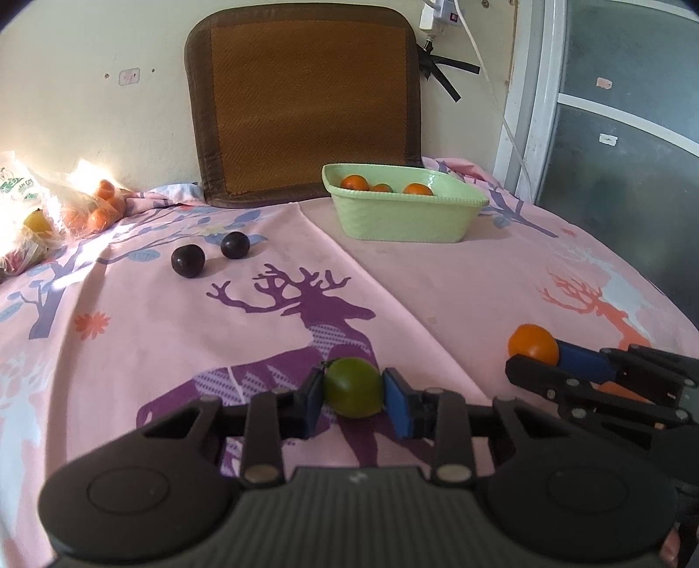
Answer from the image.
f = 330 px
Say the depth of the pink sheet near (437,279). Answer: 267 millimetres.
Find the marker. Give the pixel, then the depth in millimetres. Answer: Not found.
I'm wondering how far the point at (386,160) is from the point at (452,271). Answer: 342 millimetres.
